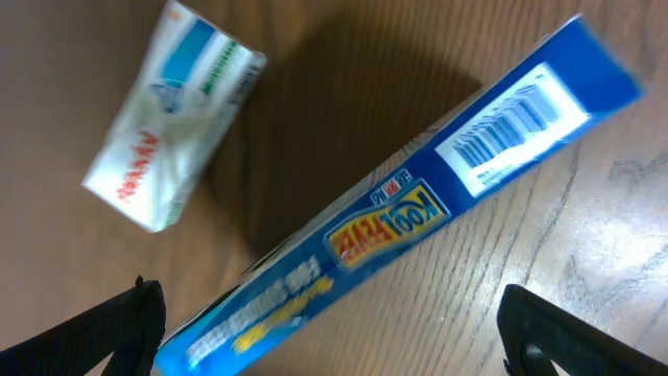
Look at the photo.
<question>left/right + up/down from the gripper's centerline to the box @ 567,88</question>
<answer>Right: 2.3 inches, then up: 2.3 inches</answer>
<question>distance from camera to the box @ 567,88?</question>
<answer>3.3 inches</answer>
